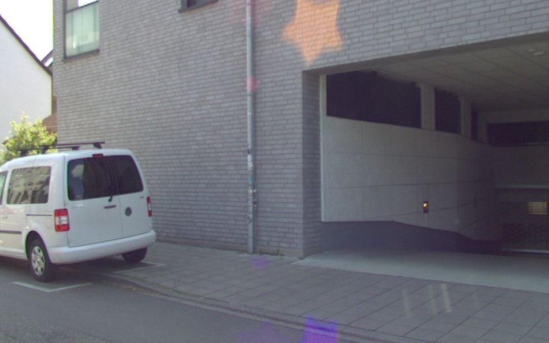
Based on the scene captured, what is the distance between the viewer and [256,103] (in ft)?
32.2

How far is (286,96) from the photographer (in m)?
9.38

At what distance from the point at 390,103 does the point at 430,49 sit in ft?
12.1

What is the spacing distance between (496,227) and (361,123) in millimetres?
12884

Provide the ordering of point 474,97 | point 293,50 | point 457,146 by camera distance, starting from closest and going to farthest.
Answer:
point 293,50, point 457,146, point 474,97

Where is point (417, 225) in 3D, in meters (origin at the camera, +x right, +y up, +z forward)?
(3.12, -1.14, 12.57)

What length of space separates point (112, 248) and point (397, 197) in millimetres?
6146

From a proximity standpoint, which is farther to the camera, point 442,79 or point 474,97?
point 474,97

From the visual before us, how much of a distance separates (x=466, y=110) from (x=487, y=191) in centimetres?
491

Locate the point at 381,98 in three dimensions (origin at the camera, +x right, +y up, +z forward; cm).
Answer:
(214, 142, 1146)

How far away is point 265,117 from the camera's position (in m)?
9.70

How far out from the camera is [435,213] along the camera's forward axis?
13.3 meters

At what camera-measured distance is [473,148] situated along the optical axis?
16836 millimetres

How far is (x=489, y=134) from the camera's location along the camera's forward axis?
2003cm

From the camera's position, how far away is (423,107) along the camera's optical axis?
1298 cm

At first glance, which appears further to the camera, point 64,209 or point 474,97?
point 474,97

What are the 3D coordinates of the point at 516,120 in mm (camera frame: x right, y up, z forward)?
(8036, 1659, 19235)

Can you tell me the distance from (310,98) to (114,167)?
11.1 feet

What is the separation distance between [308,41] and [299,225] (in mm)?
2889

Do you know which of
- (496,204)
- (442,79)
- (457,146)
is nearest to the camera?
(442,79)

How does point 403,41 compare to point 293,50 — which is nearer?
point 403,41

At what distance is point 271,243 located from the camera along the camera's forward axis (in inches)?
378

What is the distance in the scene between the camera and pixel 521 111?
62.8 feet
